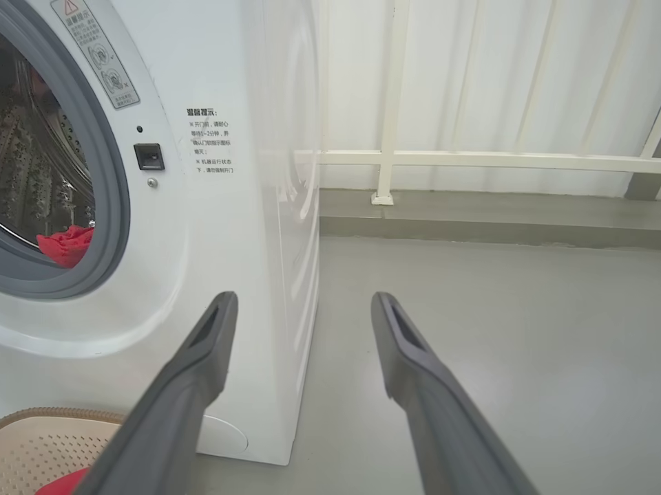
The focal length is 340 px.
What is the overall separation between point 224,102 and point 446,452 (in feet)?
0.799

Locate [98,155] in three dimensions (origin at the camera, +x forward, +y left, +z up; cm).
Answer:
(27.5, 20.0, 8.1)

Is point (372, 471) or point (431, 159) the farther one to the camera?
point (431, 159)

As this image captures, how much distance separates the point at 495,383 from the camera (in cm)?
66.7

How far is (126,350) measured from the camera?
1.210ft

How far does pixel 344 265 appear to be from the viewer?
1.037m

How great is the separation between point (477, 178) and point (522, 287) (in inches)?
21.16

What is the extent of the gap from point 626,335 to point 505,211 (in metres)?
0.541

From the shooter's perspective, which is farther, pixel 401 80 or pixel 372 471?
pixel 401 80

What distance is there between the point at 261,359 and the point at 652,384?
0.777 meters

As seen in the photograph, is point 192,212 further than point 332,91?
No

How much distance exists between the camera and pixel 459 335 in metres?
0.783

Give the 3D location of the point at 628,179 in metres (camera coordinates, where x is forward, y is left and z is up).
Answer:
(1.328, -1.080, 0.247)

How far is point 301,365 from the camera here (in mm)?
565

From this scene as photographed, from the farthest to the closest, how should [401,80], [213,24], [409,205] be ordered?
[409,205] → [401,80] → [213,24]

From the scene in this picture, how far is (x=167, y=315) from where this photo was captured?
338mm

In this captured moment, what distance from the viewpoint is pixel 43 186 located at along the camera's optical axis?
2.012 feet

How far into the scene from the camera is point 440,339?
768 millimetres

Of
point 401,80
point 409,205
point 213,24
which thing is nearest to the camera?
point 213,24

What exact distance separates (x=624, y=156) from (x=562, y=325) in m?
0.796

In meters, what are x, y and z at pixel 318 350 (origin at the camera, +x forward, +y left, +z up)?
(0.723, 0.028, -0.225)

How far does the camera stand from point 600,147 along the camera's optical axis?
121.7cm
